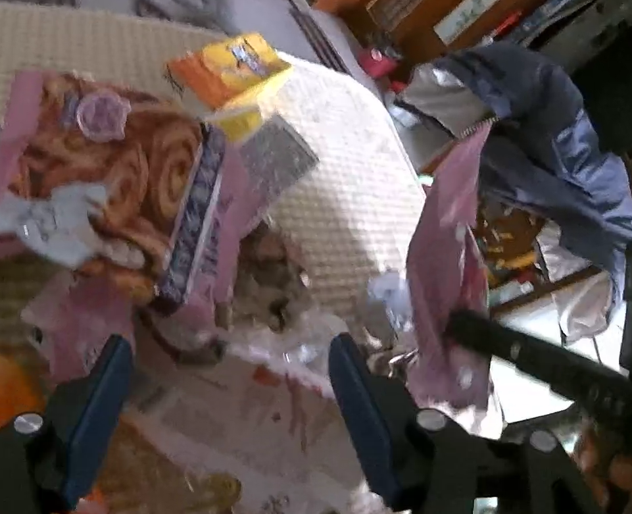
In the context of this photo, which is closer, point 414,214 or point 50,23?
point 50,23

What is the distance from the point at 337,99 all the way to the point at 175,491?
1.173ft

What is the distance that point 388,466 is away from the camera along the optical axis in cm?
7.3

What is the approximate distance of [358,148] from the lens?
0.361m

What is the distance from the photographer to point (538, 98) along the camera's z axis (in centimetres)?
66.7

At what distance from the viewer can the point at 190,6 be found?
300 mm

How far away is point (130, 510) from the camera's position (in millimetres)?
124

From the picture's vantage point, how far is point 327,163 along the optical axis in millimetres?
316

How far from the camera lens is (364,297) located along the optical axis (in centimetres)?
27.5

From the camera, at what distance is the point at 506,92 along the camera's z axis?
2.271ft

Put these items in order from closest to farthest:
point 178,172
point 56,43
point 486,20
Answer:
point 178,172 < point 56,43 < point 486,20

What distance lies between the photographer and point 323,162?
31.3 cm

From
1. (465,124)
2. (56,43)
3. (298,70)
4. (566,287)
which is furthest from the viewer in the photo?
(465,124)

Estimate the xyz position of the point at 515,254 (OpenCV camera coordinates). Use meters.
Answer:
(0.429, -0.001, 0.790)

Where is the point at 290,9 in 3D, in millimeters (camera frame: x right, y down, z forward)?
(-19, -304, 435)

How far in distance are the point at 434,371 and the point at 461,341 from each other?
20mm

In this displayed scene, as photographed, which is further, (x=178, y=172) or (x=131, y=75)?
(x=131, y=75)

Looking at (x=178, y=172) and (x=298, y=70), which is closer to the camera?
(x=178, y=172)

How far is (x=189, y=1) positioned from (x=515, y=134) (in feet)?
2.189

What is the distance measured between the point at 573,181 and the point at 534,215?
12.0 centimetres

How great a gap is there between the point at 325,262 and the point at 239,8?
0.919 feet

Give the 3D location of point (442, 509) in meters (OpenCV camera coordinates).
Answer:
(0.023, 0.041, 0.056)

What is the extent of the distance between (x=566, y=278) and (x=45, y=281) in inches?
33.49
